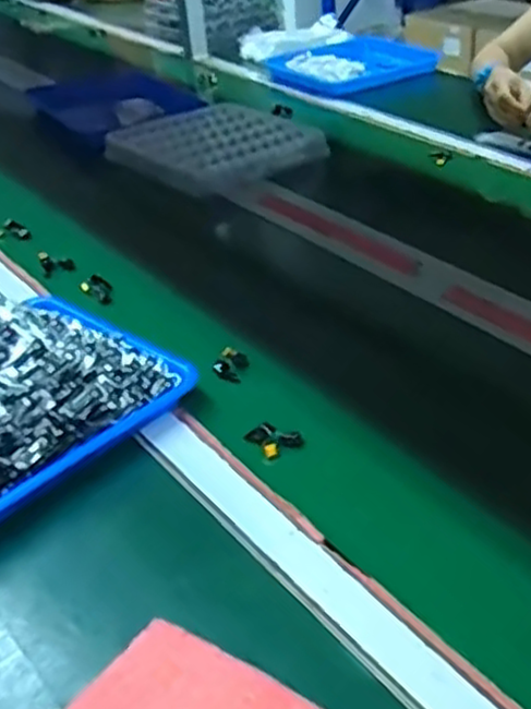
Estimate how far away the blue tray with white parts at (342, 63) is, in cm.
162.7
